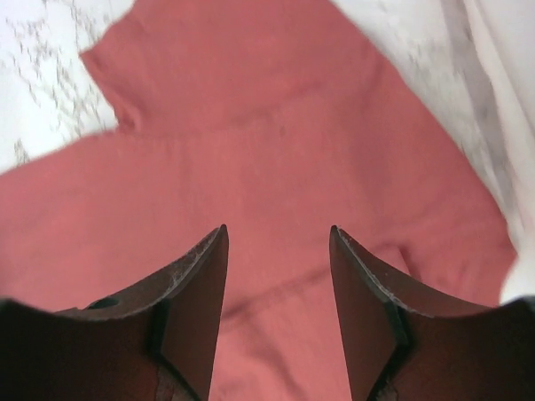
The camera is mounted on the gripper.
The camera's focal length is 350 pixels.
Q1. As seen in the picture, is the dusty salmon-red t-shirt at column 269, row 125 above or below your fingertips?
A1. In the picture, the dusty salmon-red t-shirt at column 269, row 125 is above the fingertips.

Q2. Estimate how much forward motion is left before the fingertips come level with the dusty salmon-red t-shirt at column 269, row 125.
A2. The dusty salmon-red t-shirt at column 269, row 125 is 5.1 inches ahead.

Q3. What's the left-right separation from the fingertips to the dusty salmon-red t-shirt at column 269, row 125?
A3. Roughly 0.3 inches left.

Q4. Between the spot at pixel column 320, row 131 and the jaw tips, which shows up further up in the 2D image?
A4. In the 2D image, the spot at pixel column 320, row 131 appears further up.

